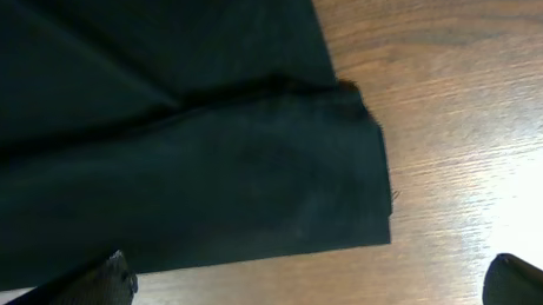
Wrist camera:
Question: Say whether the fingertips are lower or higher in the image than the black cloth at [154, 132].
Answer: lower

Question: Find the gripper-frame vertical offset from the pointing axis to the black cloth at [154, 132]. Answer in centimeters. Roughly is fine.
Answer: 4 centimeters down

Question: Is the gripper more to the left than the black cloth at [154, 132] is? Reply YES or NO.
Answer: NO

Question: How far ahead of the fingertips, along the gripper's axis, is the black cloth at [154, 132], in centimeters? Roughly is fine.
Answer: 17 centimeters

